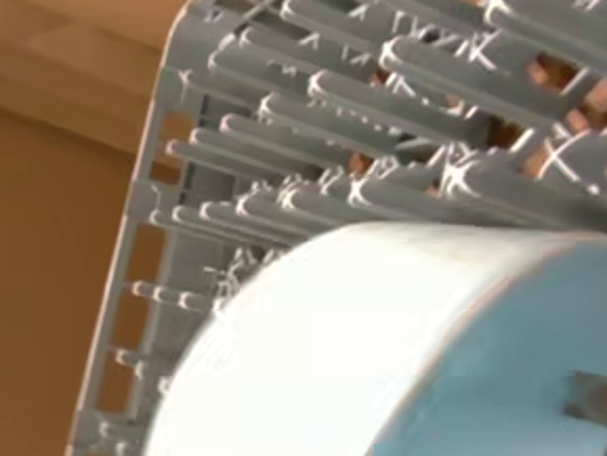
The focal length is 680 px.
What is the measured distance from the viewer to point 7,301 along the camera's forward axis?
0.64 metres

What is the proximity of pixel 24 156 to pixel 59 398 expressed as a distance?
0.812 feet

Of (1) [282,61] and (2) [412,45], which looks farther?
(1) [282,61]

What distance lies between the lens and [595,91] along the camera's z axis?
0.959ft

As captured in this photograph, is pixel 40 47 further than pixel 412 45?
Yes

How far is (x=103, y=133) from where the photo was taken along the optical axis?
0.69 m

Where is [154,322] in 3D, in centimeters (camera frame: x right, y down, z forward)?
(-11.6, 7.4, 51.9)

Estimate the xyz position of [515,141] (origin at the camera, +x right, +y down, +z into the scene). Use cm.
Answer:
(9.0, -3.6, 32.3)

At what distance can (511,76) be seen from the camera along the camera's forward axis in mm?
278

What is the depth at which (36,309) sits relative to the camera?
647 mm

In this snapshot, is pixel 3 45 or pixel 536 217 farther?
pixel 3 45

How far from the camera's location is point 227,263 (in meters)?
0.53

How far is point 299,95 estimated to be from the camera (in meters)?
0.46

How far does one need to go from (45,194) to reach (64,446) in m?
0.26

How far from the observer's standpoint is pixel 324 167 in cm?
43.4

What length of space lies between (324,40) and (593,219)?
0.23 m

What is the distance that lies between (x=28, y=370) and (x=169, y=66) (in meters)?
0.33
